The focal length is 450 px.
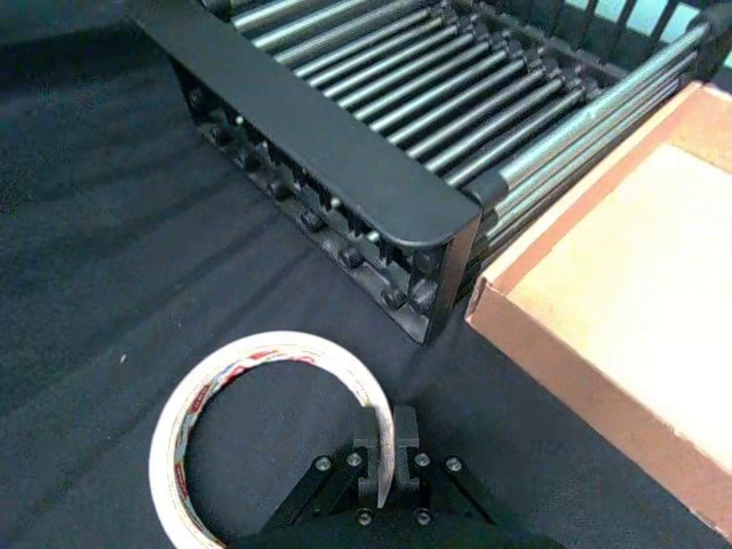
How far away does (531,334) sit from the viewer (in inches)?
7.30

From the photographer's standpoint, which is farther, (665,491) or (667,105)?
(667,105)

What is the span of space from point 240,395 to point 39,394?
0.091 meters

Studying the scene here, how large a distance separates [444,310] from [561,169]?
0.084 m

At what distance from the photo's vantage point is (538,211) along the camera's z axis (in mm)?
217

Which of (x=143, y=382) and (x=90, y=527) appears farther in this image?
(x=143, y=382)

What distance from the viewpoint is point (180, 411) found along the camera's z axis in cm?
18.5

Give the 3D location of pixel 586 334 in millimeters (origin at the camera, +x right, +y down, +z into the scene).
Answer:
(103, 25, 213)

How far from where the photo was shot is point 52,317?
8.79 inches

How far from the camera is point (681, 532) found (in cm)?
16.7

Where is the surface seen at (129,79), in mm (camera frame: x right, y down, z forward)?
(-183, -155, 342)

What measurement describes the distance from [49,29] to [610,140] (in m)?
0.453

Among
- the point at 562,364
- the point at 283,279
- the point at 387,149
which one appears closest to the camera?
the point at 387,149

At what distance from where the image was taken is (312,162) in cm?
15.7

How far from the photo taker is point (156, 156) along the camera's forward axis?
292 mm

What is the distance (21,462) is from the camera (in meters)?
0.184

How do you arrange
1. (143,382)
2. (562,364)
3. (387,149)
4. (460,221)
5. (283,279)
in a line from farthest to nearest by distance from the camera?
(283,279)
(143,382)
(562,364)
(387,149)
(460,221)

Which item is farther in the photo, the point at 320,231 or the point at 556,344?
the point at 320,231

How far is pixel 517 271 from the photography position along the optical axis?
0.211 m

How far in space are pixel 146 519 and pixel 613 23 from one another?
1.235 feet

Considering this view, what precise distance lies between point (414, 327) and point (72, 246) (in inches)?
7.69

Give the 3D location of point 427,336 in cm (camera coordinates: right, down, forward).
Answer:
(2.6, 2.5, 20.4)

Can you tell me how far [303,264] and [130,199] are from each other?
0.120m
